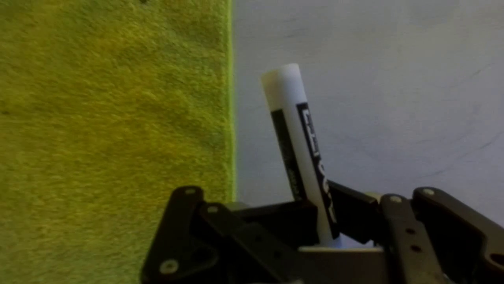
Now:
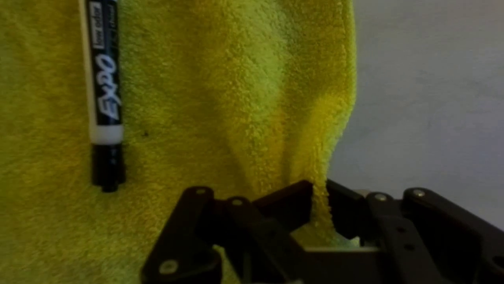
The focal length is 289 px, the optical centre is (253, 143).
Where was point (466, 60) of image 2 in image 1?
[345, 117]
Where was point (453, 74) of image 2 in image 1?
[334, 127]
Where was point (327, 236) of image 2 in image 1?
hidden
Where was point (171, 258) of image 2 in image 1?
on the gripper
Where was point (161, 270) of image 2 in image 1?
on the gripper
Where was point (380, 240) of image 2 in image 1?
on the gripper
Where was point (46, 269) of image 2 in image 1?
out of view
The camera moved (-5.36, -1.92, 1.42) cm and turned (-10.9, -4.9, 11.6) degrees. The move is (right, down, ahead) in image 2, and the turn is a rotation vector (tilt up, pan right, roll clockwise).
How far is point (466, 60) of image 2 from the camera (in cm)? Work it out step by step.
Match in image 1: (345, 117)
Lens distortion: small
Corrected for the turn = (345, 117) rotated by (10.9, 4.9, -11.6) degrees = (364, 36)
Disparity in x = 364 - 466 = -102 px
Pixels from centre = 364 - 253 = 111 px
Depth = (focal length * move right - pixels from centre * move ahead) / disparity = (289 * (-5.36) - 111 * 1.42) / (-102) = (-1549.04 - 157.62) / (-102) = -1706.66 / (-102) = 16.7 cm
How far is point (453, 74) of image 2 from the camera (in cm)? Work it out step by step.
Match in image 1: (334, 127)
Lens distortion: small
Corrected for the turn = (334, 127) rotated by (10.9, 4.9, -11.6) degrees = (354, 50)
Disparity in x = 354 - 453 = -99 px
Pixels from centre = 354 - 253 = 101 px
Depth = (focal length * move right - pixels from centre * move ahead) / disparity = (289 * (-5.36) - 101 * 1.42) / (-99) = (-1549.04 - 143.42) / (-99) = -1692.46 / (-99) = 17.1 cm
